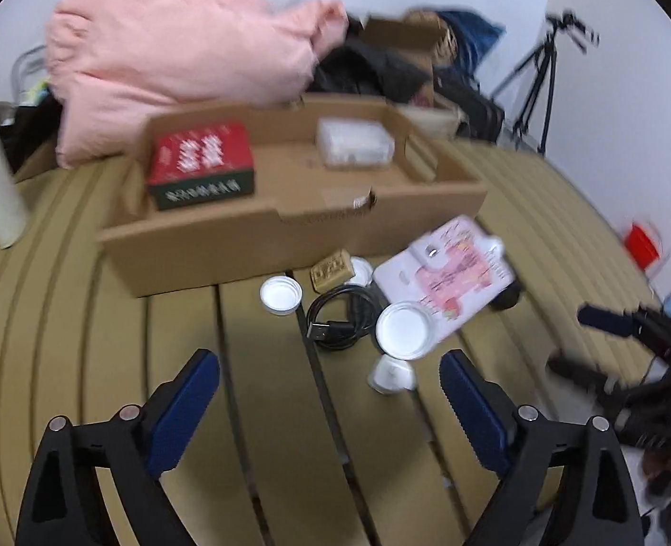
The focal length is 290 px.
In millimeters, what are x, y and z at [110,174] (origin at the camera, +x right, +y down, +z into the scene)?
(-286, -125, 276)

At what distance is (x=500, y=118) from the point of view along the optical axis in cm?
48.6

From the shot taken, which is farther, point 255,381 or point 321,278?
point 321,278

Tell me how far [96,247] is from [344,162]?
0.279 meters

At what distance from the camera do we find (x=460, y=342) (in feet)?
0.692

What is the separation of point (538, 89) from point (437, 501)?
130.0 centimetres

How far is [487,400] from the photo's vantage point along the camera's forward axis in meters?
0.074

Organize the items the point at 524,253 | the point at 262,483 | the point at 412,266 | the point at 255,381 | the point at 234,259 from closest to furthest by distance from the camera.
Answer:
1. the point at 262,483
2. the point at 255,381
3. the point at 234,259
4. the point at 412,266
5. the point at 524,253

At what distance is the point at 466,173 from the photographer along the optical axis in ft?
0.819

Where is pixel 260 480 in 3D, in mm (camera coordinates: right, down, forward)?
(-42, 118, 132)

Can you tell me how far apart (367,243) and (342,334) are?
0.078 m

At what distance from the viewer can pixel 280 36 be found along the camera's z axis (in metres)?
0.299

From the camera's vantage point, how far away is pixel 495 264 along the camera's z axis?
0.218 metres

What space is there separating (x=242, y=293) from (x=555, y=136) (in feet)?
5.744

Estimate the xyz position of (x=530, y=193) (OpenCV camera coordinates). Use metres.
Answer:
(0.336, -0.134, 0.409)

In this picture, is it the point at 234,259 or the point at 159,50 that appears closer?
the point at 234,259

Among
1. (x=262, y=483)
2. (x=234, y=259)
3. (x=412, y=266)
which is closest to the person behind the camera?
(x=262, y=483)

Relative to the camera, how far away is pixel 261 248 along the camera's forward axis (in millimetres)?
197

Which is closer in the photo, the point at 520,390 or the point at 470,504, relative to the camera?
the point at 470,504

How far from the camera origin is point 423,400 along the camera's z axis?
178 mm

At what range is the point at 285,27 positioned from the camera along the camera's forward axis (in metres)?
0.307

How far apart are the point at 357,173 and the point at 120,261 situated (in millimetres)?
262

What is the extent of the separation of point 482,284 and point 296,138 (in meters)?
0.280
